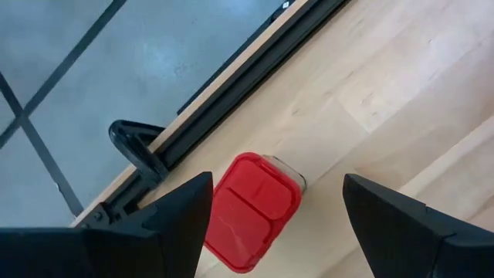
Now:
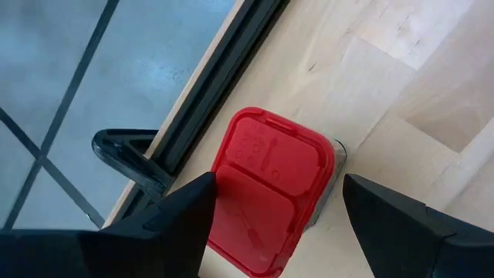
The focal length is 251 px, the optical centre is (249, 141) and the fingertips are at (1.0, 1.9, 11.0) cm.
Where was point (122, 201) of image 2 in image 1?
[120, 182]
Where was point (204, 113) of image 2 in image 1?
[206, 127]
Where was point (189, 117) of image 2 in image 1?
[194, 127]
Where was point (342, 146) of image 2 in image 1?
[304, 179]
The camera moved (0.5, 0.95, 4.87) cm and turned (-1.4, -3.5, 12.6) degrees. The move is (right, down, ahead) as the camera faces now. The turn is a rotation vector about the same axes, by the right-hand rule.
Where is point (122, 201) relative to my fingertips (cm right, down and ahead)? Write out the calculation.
Match in image 1: (120, 182)
Lens distortion: small
Corrected for the turn = (120, 182) rotated by (1.4, 3.5, -12.6) degrees = (150, 199)
Parallax in x = 150 − 122 = 28 px
Pixels from centre = 150 − 249 = -99 px
Depth = (focal length × move right − pixels from centre × move ahead) ÷ parallax = (251 × 0.5 − (-99) × 4.87) ÷ 28 = (125.5 − (-482.13)) ÷ 28 = 607.63 ÷ 28 = 21.7 cm
Right of the camera = (x − centre x) × depth ÷ focal length = (122 − 249) × 21.7 ÷ 251 = -11.0 cm
Down from the camera = (y − centre y) × depth ÷ focal length = (201 − 141) × 21.7 ÷ 251 = 5.2 cm
From the fingertips = (right, down, depth) − fingertips = (-11.0, 5.2, 21.7) − (1.0, 1.9, 11.0) = (-12.0, 3.3, 10.7) cm
If I closed now, would that point be between the fingertips? no
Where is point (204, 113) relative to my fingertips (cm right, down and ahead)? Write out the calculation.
Match in image 1: (206, 127)
Lens distortion: small
Corrected for the turn = (206, 127) rotated by (1.4, 3.5, -12.6) degrees = (219, 129)
Parallax in y = 129 − 113 = 16 px
Pixels from centre = 129 − 141 = -12 px
Depth = (focal length × move down − pixels from centre × move ahead) ÷ parallax = (251 × 0.95 − (-12) × 4.87) ÷ 16 = (238.45 − (-58.44)) ÷ 16 = 296.89 ÷ 16 = 18.6 cm
Right of the camera = (x − centre x) × depth ÷ focal length = (204 − 249) × 18.6 ÷ 251 = -3.3 cm
Down from the camera = (y − centre y) × depth ÷ focal length = (113 − 141) × 18.6 ÷ 251 = -2.1 cm
From the fingertips = (right, down, depth) − fingertips = (-3.3, -2.1, 18.6) − (1.0, 1.9, 11.0) = (-4.3, -4.0, 7.6) cm
If I closed now, would that point be between the fingertips? no
